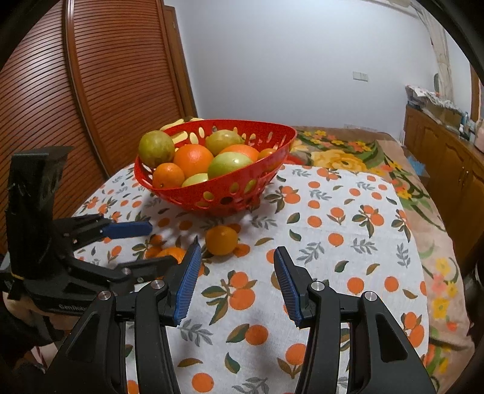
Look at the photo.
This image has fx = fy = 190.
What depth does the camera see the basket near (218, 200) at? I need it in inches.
It's roughly 7.8in from the lens.
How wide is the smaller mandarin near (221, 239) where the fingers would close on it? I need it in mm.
About 37mm across.
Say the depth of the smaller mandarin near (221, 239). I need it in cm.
Roughly 20.2cm from the viewpoint.
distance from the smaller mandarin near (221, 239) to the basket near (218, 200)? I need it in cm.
About 4.4cm apart.
